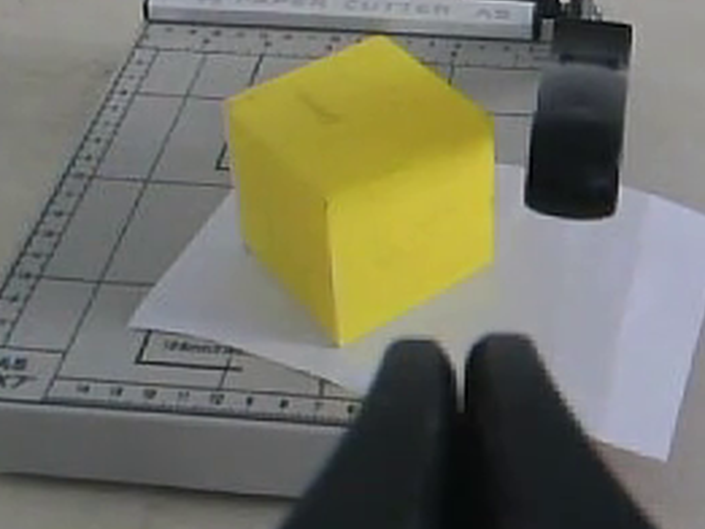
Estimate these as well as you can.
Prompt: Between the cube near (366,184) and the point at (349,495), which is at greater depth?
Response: The cube near (366,184)

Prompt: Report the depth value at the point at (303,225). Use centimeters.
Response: 40.9cm

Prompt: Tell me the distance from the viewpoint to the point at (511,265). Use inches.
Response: 17.5in

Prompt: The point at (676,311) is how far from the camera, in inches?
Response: 17.1in

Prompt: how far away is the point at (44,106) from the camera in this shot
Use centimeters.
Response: 58.9cm

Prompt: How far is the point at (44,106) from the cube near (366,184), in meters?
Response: 0.244m

